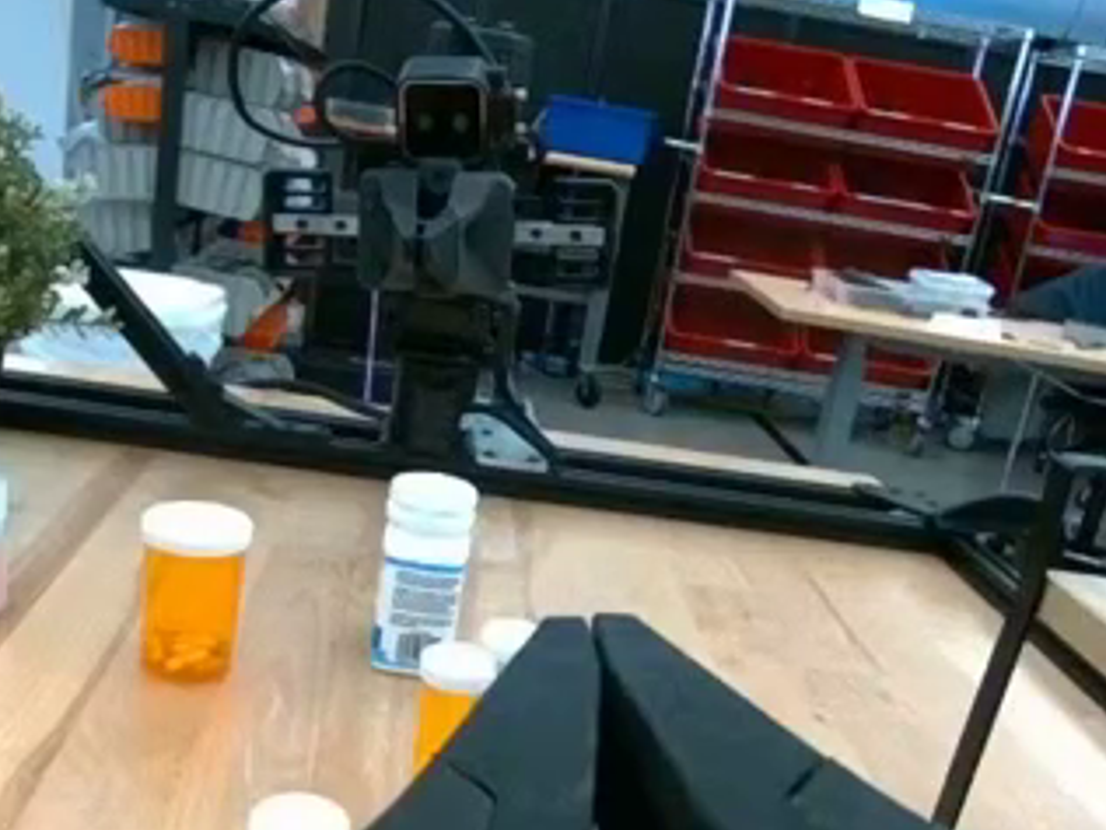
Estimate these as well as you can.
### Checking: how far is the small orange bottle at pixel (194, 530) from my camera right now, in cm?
About 46.3cm.

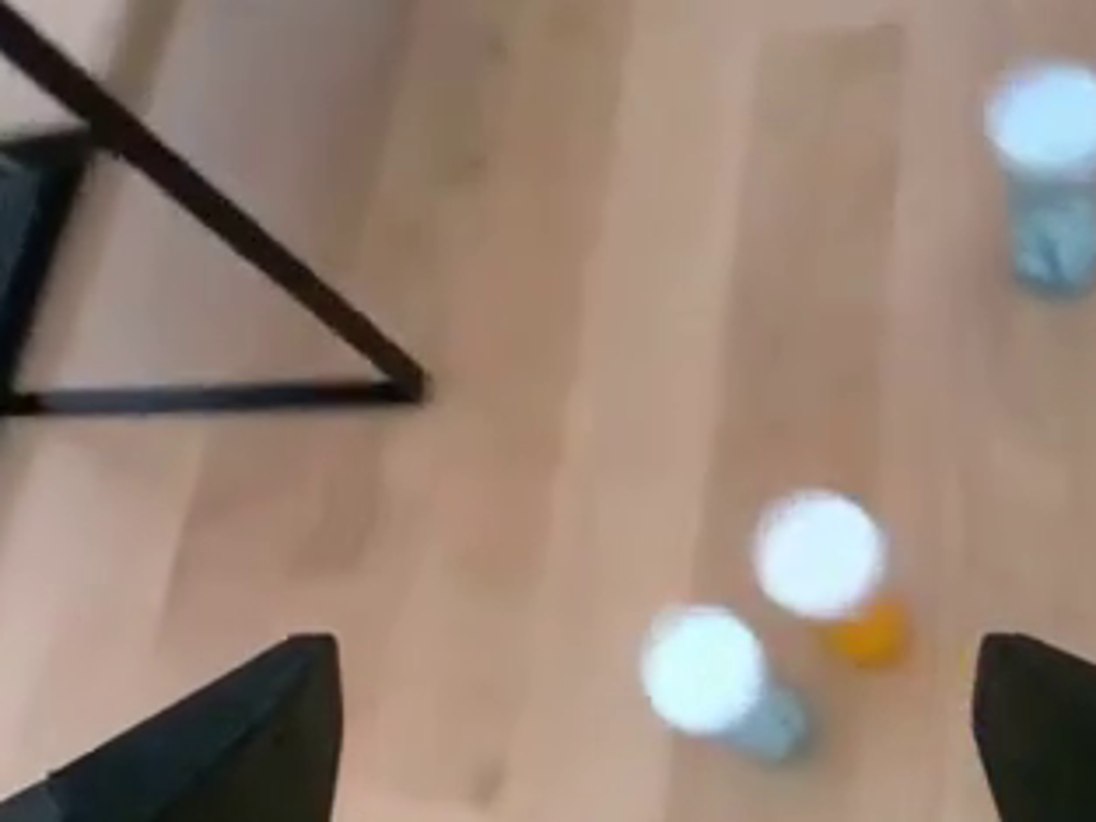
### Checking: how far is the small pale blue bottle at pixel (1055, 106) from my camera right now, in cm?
About 24.9cm.

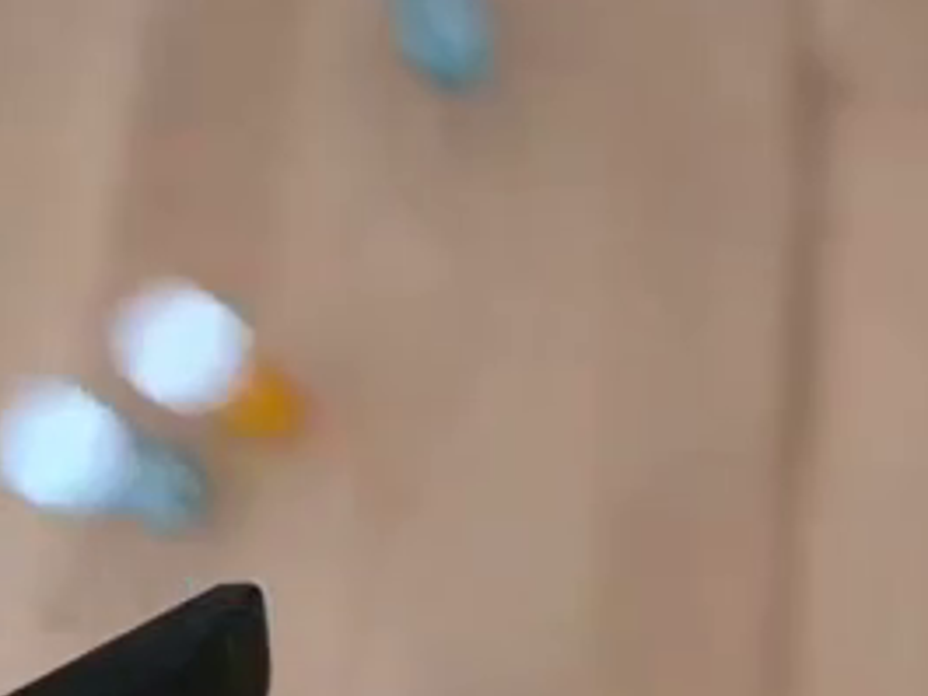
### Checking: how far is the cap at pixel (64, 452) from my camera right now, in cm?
About 24.2cm.

